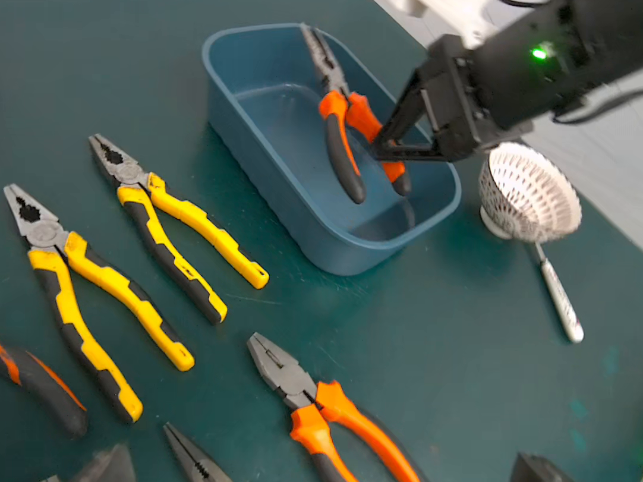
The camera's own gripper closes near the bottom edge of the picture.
In the eye-in-hand camera, how far vertically is the orange pliers at [343, 109] from the gripper's approach line?
Options: 4.1 centimeters up | 4.1 centimeters down
Answer: 4.1 centimeters up
Which horizontal and vertical shift centers the end effector on the blue storage box at [279, 101]?
Options: 4.6 centimeters to the right, 2.8 centimeters up | 4.6 centimeters to the right, 2.8 centimeters down | 4.6 centimeters to the left, 2.8 centimeters down | 4.6 centimeters to the left, 2.8 centimeters up
Answer: 4.6 centimeters to the left, 2.8 centimeters up
quick check: the orange pliers at [343, 109] left or right of the tool tip
Options: left | right
Answer: right
In the approach direction, what's the distance between the fingertips and the orange pliers at [343, 109]?
Options: 51.2 centimeters | 25.9 centimeters
Answer: 25.9 centimeters
